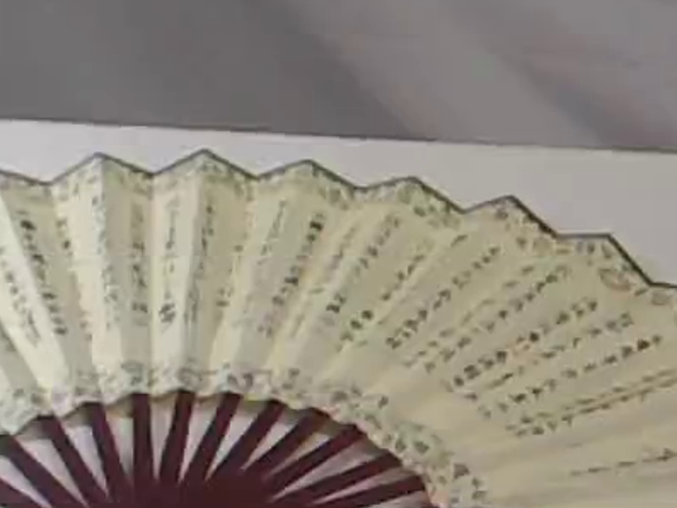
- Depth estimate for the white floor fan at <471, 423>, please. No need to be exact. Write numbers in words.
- not in view
- Please determine whether the fan at <219, 326> is closer to the camera than the surface at <234, 43>. (yes/no)
- yes
- Could you check if the surface at <287, 295> is closer to the camera than 10 inches? (yes/no)
- no
